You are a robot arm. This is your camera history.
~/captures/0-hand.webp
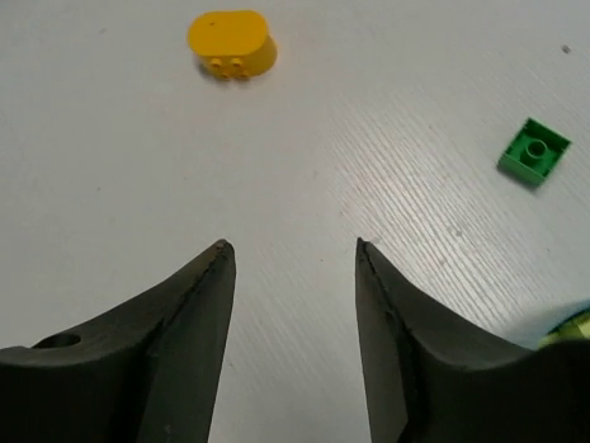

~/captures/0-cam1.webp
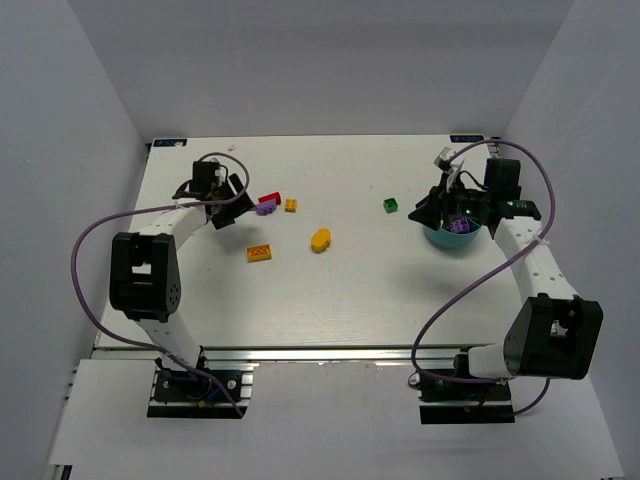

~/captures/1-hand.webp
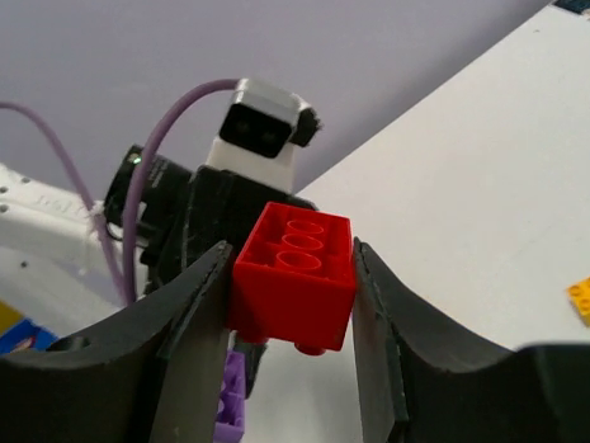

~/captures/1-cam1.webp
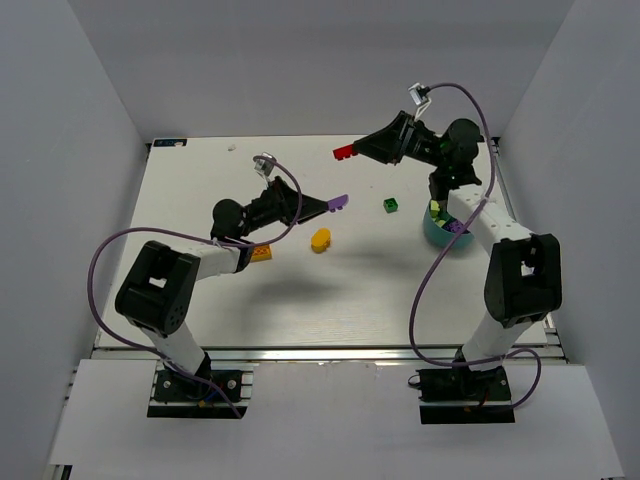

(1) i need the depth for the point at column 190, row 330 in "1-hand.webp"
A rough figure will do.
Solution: 4 inches
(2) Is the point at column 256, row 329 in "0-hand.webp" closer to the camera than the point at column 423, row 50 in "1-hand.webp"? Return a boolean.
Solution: True
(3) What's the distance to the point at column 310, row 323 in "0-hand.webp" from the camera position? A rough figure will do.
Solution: 13 inches
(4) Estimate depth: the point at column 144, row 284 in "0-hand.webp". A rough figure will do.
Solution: 15 inches
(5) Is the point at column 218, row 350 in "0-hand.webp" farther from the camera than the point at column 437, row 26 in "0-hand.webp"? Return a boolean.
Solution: False
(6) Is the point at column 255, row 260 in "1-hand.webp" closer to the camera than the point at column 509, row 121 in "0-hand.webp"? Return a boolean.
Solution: True
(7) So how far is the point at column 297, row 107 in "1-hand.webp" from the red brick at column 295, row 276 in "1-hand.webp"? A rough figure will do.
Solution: 8 inches
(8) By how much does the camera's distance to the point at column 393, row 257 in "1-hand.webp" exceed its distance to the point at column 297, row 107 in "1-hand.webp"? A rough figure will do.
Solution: 12 inches
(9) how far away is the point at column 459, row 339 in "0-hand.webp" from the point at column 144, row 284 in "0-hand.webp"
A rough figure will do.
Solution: 13 inches
